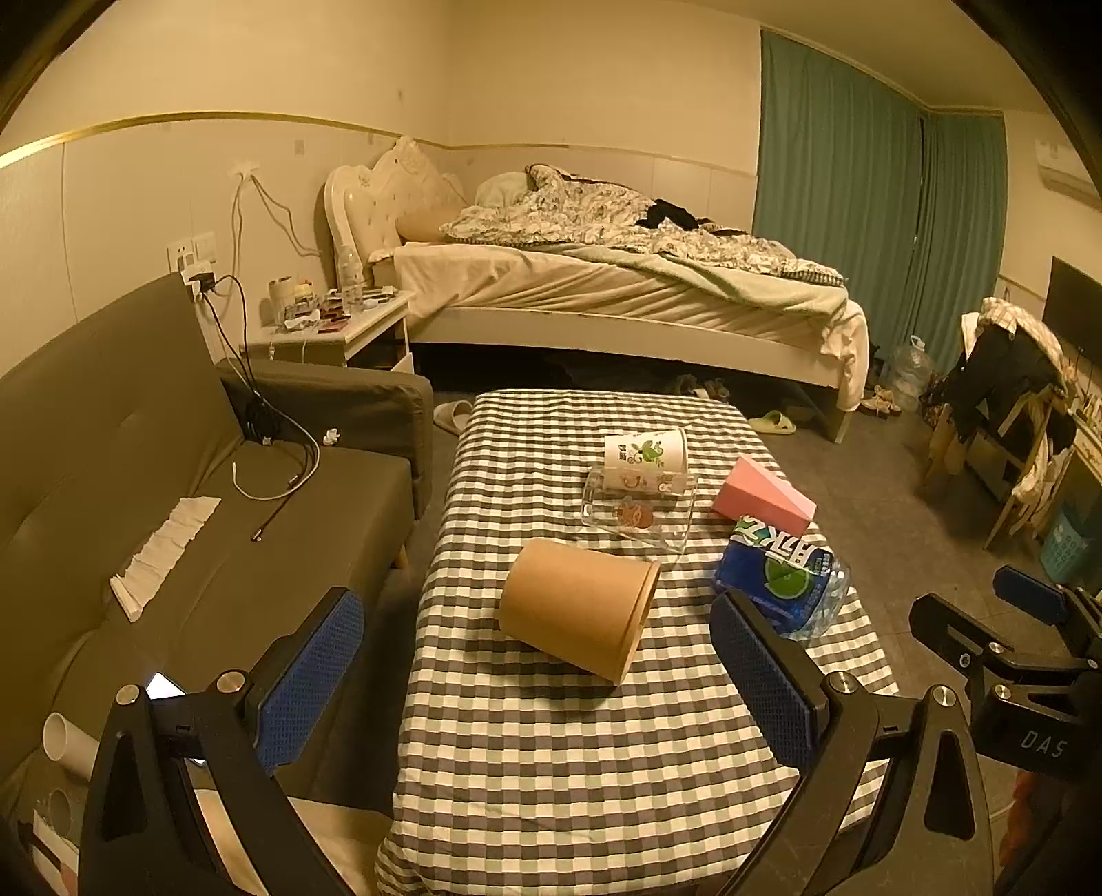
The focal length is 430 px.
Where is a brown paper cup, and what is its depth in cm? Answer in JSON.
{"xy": [579, 604], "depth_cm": 24.3}
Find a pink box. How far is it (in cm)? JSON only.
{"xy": [751, 489], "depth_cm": 36.6}
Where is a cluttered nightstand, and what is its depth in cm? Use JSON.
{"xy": [372, 337], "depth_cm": 115.0}
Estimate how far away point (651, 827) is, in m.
0.182
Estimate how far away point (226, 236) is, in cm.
79.4
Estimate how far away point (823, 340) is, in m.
1.296
